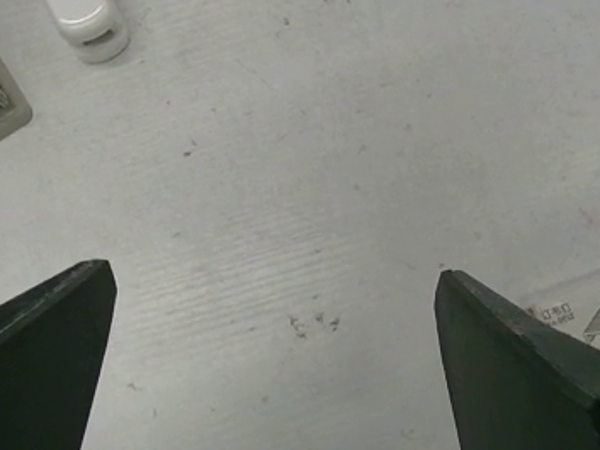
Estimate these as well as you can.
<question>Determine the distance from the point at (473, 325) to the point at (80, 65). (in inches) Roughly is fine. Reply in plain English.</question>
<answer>Straight line: 11 in.</answer>
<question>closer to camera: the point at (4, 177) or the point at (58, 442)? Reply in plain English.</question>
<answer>the point at (58, 442)</answer>
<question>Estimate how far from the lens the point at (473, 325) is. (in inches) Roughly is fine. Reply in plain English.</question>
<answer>Somewhere near 5 in.</answer>
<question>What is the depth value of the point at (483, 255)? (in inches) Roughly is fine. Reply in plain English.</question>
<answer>I'd estimate 12 in.</answer>
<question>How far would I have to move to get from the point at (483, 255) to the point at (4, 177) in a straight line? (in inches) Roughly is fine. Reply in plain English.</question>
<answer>My estimate is 9 in.</answer>
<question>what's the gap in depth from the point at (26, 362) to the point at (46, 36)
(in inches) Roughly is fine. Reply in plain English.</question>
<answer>About 9 in further away.</answer>
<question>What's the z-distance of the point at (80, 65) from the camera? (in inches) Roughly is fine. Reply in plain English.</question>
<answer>About 13 in.</answer>
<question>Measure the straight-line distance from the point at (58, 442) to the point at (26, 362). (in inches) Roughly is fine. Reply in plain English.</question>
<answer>Somewhere around 1 in.</answer>
